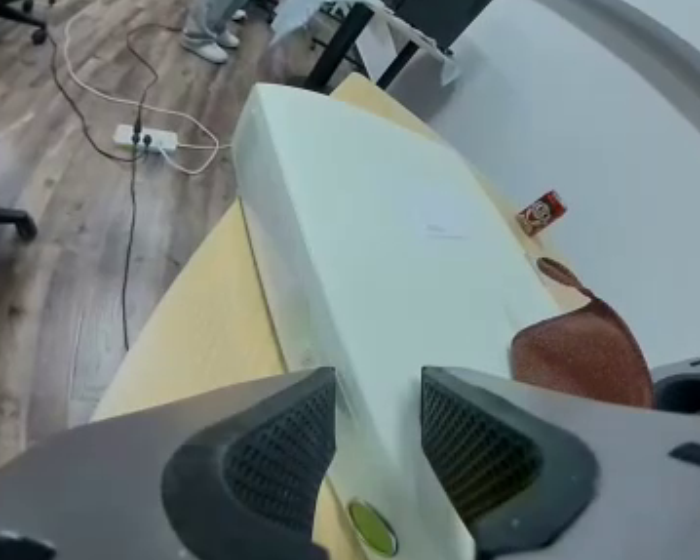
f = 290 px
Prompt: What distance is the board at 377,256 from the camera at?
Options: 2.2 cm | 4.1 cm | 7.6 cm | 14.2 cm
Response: 14.2 cm

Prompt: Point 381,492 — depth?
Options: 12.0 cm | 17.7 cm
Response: 12.0 cm

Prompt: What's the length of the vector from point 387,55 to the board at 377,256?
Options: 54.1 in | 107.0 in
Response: 107.0 in

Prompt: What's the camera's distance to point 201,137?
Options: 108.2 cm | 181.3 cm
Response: 108.2 cm

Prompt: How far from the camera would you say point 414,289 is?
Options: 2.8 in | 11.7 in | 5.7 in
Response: 5.7 in

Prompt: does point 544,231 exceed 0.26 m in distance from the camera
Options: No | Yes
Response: Yes

